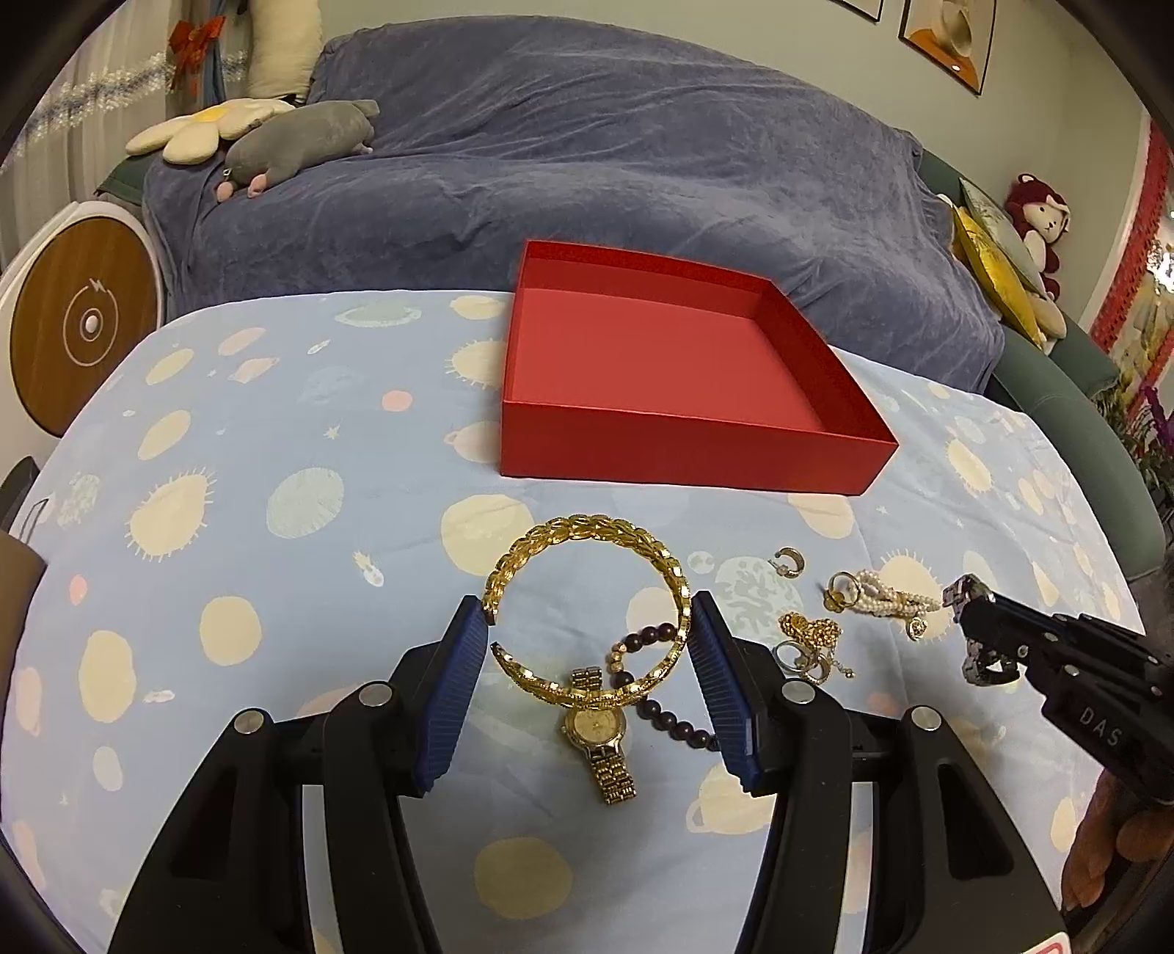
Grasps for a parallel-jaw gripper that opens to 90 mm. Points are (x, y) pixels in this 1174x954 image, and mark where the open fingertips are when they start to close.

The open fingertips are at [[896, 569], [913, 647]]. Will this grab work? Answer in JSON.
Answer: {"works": true}

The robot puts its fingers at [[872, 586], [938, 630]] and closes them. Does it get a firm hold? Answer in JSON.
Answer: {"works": false, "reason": "finger_hits_object"}

